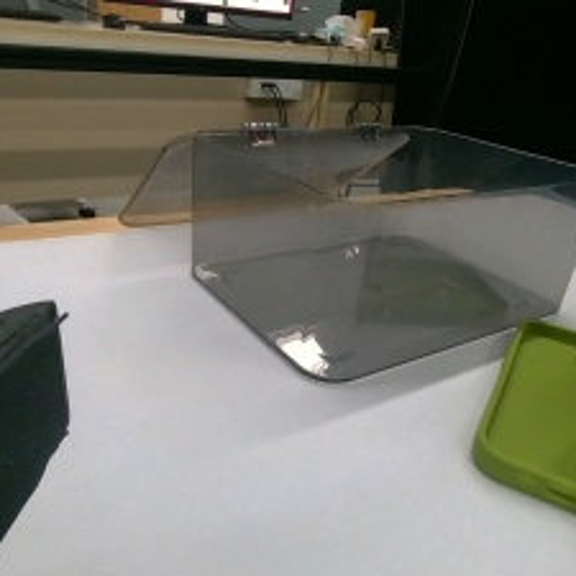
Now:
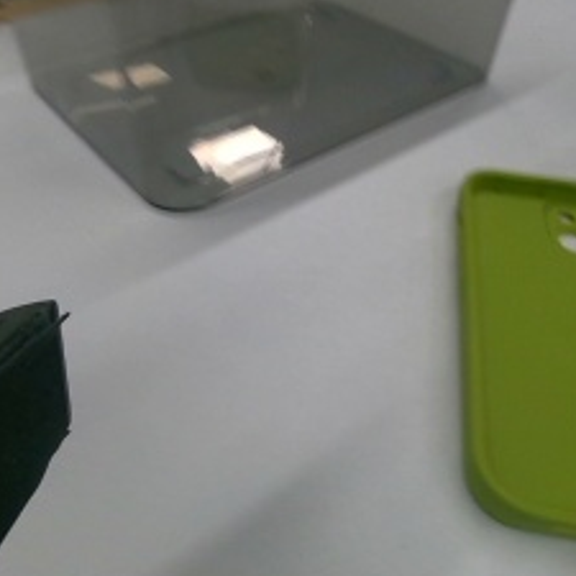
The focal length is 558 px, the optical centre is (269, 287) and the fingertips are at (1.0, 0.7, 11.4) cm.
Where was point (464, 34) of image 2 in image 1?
[540, 276]
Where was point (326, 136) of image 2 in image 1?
[441, 337]
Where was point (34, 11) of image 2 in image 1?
[216, 218]
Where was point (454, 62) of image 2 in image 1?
[530, 296]
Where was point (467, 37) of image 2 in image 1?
[542, 278]
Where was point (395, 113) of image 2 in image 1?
[487, 328]
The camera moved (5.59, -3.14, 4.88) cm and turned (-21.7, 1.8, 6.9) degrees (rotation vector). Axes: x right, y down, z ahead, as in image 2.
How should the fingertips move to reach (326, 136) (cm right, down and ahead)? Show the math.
In image 1: (441, 337)
Lens distortion: small
Without the rotation = (441, 337) rotated by (21.7, -1.8, -6.9) degrees = (421, 101)
Shift in x = 421 − 326 = 95 px
Pixels from centre = 421 − 269 = 152 px
Depth = (focal length × move right − pixels from centre × move ahead) / shift = (558 × 5.59 − 152 × 4.88) / 95 = (3119.22 − 741.76) / 95 = 2377.46 / 95 = 25.0 cm
Right of the camera = (x − centre x) × depth / focal length = (326 − 269) × 25.0 / 558 = 2.6 cm
Down from the camera = (y − centre y) × depth / focal length = (136 − 287) × 25.0 / 558 = -6.8 cm
Offset = (right, down, depth) − fingertips = (2.6, -6.8, 25.0) − (1.0, 0.7, 11.4) = (1.6, -7.5, 13.6) cm
If I closed now, would that point be between the fingertips? no
